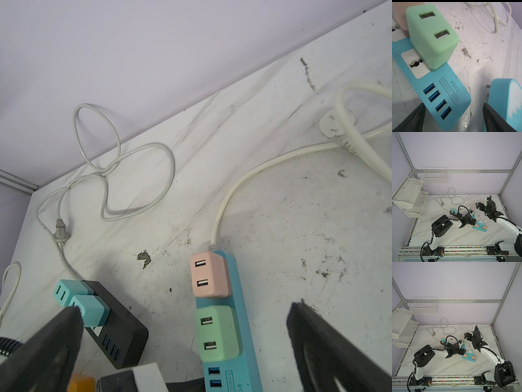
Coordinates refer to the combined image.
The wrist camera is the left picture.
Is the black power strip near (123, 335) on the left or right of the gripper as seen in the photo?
Left

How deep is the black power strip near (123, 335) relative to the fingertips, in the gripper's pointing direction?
12.4 centimeters

